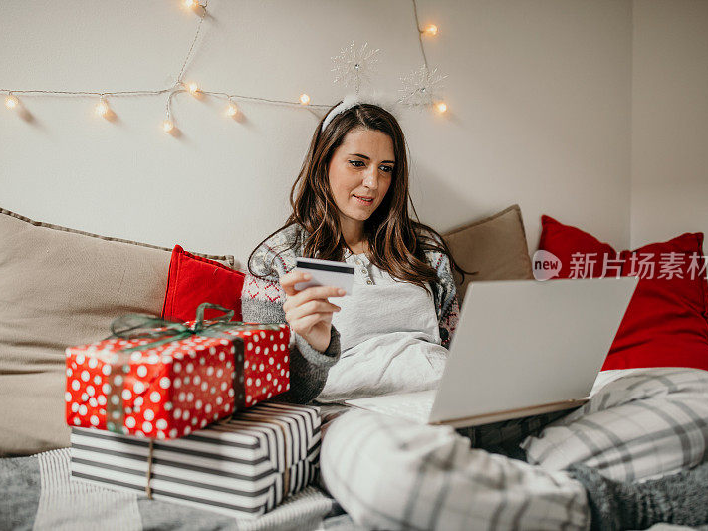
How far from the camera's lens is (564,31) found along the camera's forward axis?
6.70ft

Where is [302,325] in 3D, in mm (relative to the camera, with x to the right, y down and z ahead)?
(-90, 103, 918)

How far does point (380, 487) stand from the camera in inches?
25.5

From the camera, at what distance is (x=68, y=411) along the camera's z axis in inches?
31.6

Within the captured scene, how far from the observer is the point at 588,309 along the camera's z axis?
0.82 meters

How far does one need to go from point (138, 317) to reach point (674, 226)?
200cm

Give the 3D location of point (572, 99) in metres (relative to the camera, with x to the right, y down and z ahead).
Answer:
(0.85, -0.65, 2.06)

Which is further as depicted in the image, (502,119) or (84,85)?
(502,119)

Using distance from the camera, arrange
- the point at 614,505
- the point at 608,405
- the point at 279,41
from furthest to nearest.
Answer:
the point at 279,41, the point at 608,405, the point at 614,505

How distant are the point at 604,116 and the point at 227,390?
196cm

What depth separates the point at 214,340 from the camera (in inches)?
31.9

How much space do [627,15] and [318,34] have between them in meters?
1.42

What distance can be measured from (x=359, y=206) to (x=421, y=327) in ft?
1.13

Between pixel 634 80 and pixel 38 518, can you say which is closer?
pixel 38 518

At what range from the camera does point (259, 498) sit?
0.75 metres

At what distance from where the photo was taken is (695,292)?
1.78 m

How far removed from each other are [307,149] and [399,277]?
1.57 feet

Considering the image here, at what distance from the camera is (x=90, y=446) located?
837 millimetres

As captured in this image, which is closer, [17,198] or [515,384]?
[515,384]

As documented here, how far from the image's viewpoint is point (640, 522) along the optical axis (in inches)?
29.1

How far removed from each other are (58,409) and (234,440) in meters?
0.47

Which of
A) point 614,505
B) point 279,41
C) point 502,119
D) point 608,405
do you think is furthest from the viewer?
point 502,119

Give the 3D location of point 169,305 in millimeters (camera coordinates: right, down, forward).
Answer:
(-395, 85, 1137)
